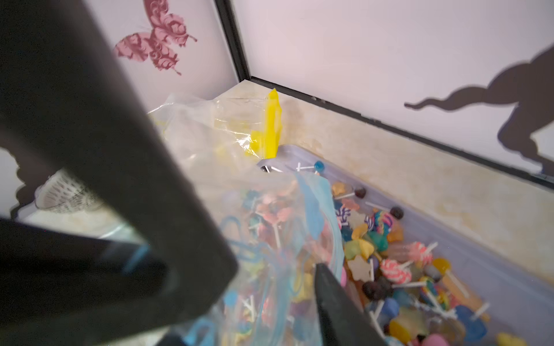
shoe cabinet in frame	Nope.
pixel of the yellow-zip bag	[270, 125]
